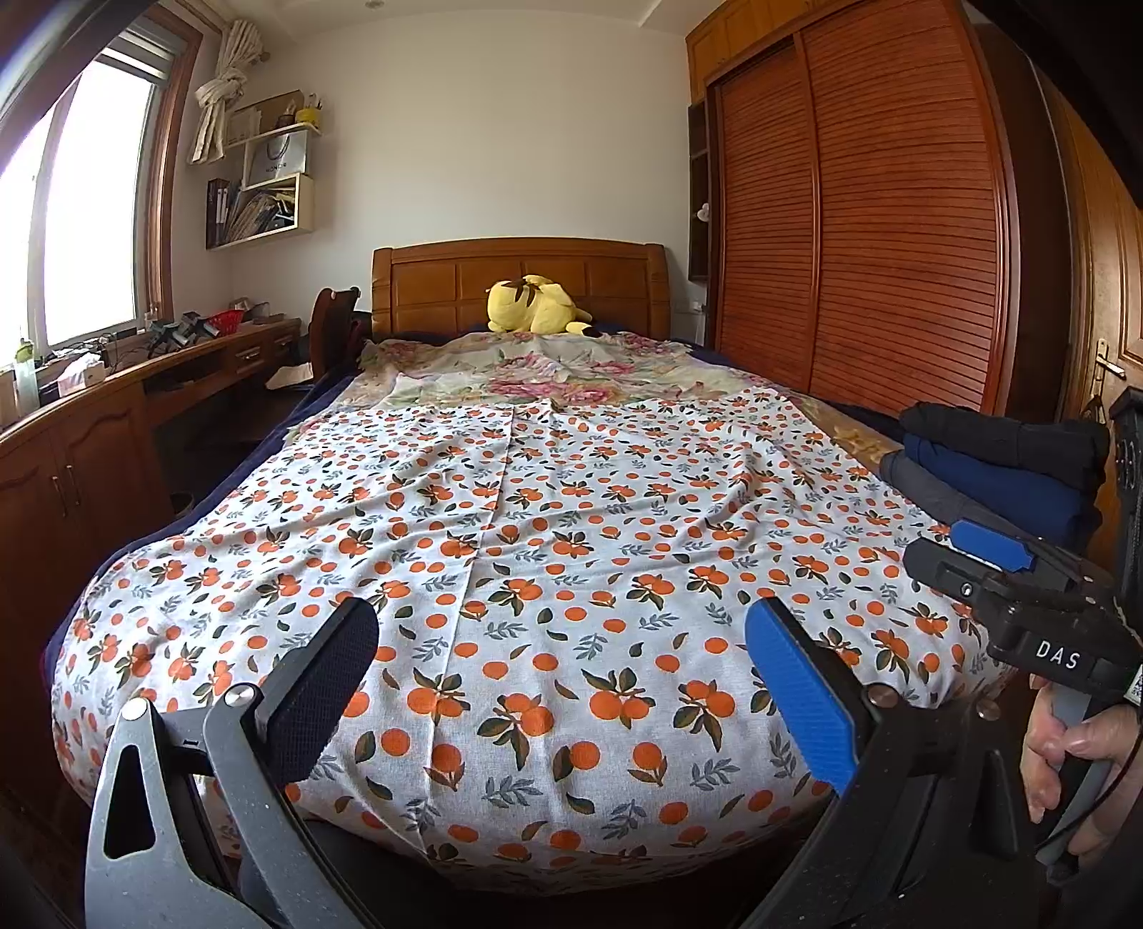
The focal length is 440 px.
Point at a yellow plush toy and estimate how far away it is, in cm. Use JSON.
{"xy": [536, 308], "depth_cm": 168.3}
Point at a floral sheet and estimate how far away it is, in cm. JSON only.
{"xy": [529, 365], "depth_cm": 137.4}
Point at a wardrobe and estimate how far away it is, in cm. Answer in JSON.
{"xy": [858, 215], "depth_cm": 80.9}
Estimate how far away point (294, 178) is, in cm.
133.7
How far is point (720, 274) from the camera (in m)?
1.612
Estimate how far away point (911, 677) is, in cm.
26.5
